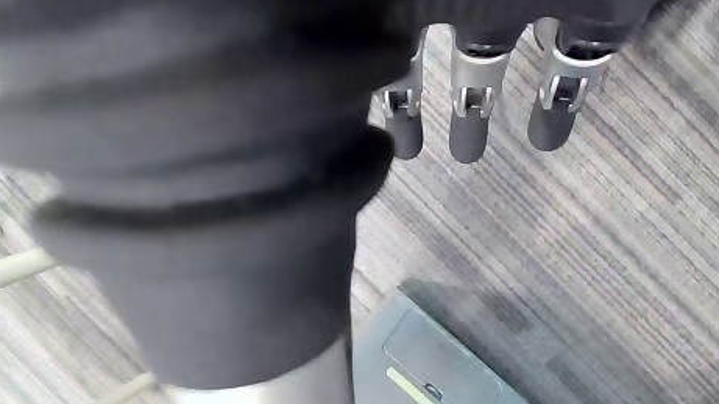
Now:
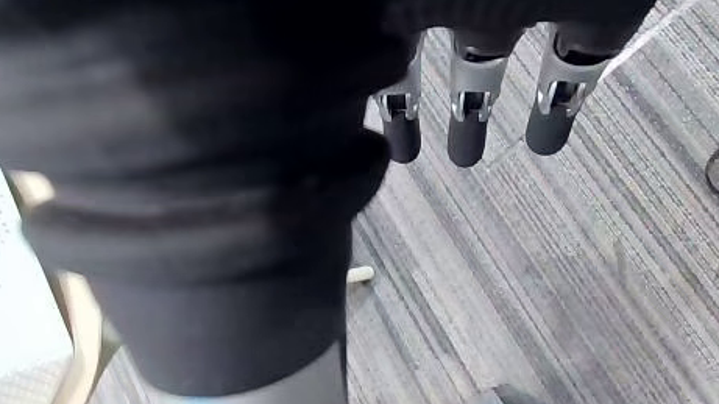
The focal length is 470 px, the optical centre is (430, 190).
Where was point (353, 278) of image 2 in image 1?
hidden
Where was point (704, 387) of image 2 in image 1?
[607, 219]
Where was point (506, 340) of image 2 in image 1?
[398, 232]
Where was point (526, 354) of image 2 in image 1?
[422, 241]
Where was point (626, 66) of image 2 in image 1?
out of view
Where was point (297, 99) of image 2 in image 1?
on the gripper
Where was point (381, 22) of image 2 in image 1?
on the gripper
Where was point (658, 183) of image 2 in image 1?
hidden
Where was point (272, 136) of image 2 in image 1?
on the gripper
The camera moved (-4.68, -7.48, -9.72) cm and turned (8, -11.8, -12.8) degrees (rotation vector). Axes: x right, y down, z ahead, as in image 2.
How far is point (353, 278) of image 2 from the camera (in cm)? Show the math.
Match in image 1: hidden, so can't triangulate
Depth ≈ 77.7 cm
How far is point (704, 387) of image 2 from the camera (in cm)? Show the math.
Match in image 1: (607, 219)
Lens distortion: small
Without the rotation = (607, 219) rotated by (-8, 11.8, 12.8) degrees = (714, 348)
Parallax in y = 348 − 387 = -39 px
Pixels from centre = 348 − 190 = 158 px
Depth = (focal length × move down − pixels from centre × move ahead) / parallax = (470 × (-7.48) − 158 × (-9.72)) / (-39) = (-3515.6 − (-1535.76)) / (-39) = -1979.84 / (-39) = 50.8 cm
